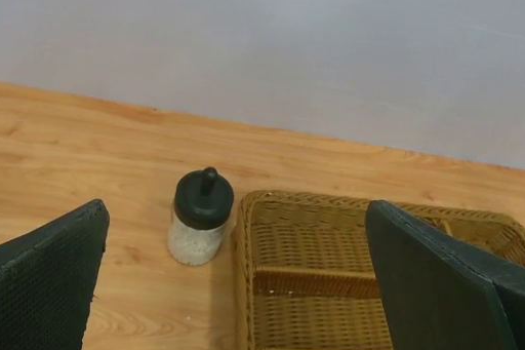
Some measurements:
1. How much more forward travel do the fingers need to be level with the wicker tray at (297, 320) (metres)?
Still 0.094 metres.
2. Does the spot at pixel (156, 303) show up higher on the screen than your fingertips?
No.
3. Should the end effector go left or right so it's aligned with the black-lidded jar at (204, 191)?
left
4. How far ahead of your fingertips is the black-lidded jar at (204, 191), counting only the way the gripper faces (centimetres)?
Roughly 17.8 centimetres ahead of the tips.
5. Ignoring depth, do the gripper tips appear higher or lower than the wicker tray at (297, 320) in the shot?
In the shot, the gripper tips appear higher than the wicker tray at (297, 320).
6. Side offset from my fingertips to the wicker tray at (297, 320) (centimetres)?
From here, 6.4 centimetres to the right.
